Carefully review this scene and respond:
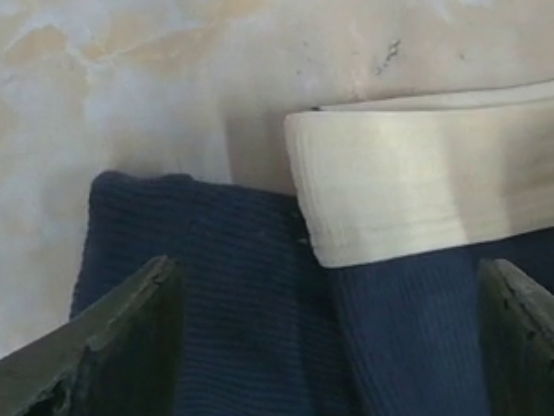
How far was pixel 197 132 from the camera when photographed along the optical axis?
0.632 ft

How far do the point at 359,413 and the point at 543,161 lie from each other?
0.085m

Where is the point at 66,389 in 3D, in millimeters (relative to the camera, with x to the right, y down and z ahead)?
(-23, 20, 88)

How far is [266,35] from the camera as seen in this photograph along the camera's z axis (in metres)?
0.195

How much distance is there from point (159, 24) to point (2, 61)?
0.036 meters

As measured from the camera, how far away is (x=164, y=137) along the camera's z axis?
0.191 metres

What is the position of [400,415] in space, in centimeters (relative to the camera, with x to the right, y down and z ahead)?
(2.7, 4.6, 17.5)

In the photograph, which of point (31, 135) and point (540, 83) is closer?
point (31, 135)

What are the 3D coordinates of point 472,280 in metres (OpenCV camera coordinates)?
(0.051, 0.018, 0.201)

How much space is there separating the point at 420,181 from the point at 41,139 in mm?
92

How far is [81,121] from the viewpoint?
0.186 meters

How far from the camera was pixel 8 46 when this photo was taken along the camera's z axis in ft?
0.591

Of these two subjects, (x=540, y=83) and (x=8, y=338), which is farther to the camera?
(x=540, y=83)

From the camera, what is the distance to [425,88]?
0.207 meters

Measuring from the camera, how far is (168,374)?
13.6 centimetres

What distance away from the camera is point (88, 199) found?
0.188 meters

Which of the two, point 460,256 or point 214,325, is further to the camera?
point 460,256

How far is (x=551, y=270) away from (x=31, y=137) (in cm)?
13.7

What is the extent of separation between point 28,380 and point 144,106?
108 millimetres

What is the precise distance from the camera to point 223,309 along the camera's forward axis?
0.180m

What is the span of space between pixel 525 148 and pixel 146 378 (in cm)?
13.4
